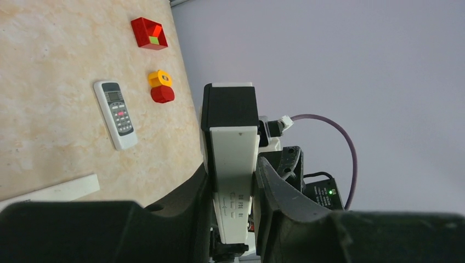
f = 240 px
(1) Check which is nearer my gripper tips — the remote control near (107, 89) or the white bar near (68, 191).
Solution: the white bar
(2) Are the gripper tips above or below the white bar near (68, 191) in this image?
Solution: above
